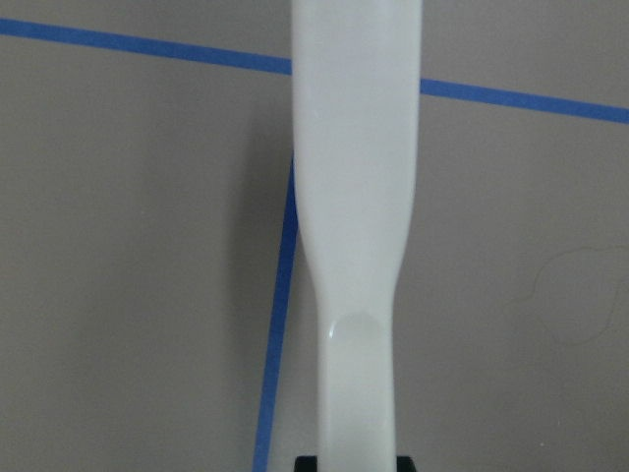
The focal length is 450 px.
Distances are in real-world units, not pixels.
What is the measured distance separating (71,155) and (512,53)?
0.965ft

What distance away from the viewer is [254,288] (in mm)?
304

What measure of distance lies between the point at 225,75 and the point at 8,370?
24.1cm

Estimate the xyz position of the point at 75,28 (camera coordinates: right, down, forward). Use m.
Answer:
(-0.150, -0.129, 0.282)

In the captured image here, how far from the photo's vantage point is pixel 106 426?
306 mm

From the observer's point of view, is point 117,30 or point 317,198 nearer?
point 317,198

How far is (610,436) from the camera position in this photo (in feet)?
1.071

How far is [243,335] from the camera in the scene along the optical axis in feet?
1.007

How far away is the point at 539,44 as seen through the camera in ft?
0.984

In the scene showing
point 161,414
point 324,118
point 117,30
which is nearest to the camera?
point 324,118

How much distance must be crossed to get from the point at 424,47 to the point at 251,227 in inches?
6.42

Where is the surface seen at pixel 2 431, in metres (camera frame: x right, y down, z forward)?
(-0.210, 0.132, 0.303)

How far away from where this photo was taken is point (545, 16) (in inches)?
11.76

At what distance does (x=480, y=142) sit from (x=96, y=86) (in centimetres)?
25.1

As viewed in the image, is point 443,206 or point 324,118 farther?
point 443,206

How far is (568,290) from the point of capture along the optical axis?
0.316 meters

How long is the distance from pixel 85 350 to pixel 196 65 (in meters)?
0.200

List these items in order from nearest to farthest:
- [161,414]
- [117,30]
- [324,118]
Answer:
[324,118]
[117,30]
[161,414]

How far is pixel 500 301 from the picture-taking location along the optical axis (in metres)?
0.314

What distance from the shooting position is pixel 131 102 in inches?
11.36

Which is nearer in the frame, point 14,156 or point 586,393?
point 14,156

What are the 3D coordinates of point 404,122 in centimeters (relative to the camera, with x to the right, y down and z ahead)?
(2.4, -3.1, 12.4)

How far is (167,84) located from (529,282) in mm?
275
